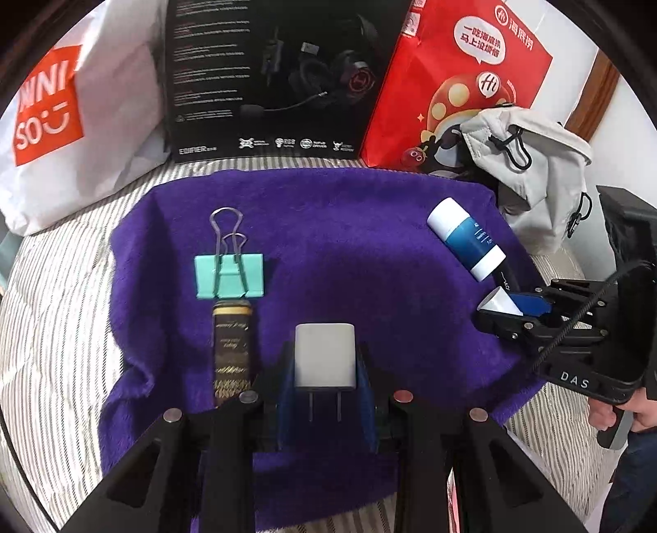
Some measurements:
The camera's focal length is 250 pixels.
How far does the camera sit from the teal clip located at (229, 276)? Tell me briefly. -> Depth: 14 cm.
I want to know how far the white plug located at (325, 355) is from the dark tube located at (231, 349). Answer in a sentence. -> It's about 5 cm.
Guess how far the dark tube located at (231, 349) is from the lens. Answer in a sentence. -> The camera is 12 cm from the dark tube located at (231, 349).
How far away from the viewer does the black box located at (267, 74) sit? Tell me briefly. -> Looks like 16 cm.
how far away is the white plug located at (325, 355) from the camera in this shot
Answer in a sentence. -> It's roughly 10 cm from the lens.
